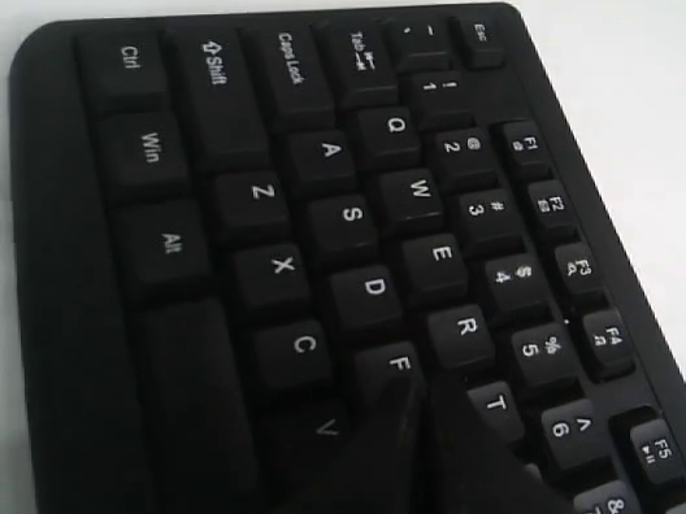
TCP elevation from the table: 36 mm
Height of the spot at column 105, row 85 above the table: 16 mm
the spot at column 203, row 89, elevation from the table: 18 mm
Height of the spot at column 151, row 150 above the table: 17 mm
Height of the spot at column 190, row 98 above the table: 18 mm
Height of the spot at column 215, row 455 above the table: 19 mm
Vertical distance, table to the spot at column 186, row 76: 18 mm
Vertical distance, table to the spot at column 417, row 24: 21 mm
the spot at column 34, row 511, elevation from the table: 0 mm
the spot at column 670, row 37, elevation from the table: 0 mm
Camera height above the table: 152 mm
